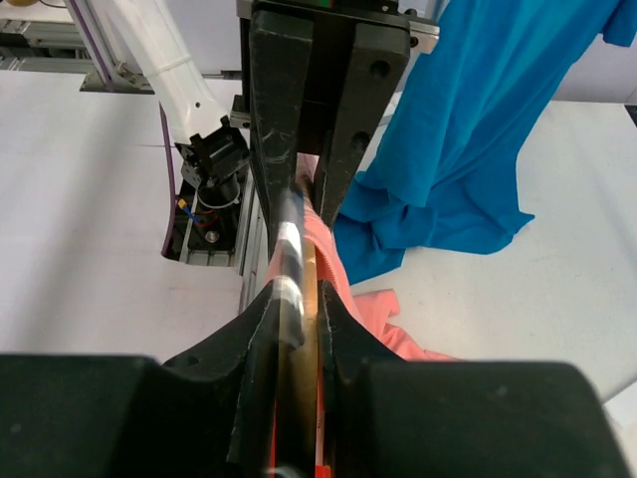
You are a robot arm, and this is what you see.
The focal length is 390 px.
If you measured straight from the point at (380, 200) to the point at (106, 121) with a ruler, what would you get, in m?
About 0.530 metres.

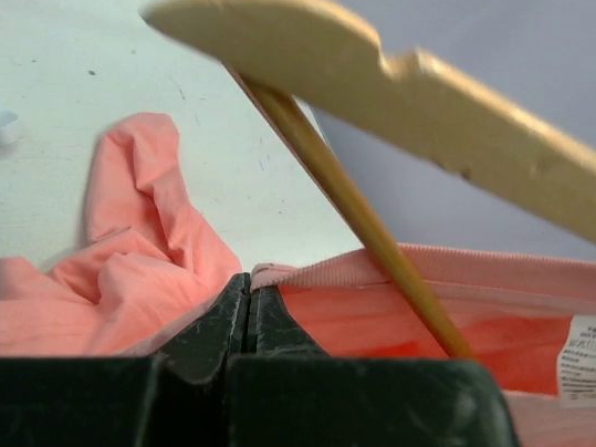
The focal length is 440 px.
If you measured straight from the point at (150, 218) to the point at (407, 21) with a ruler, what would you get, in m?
About 0.546 metres.

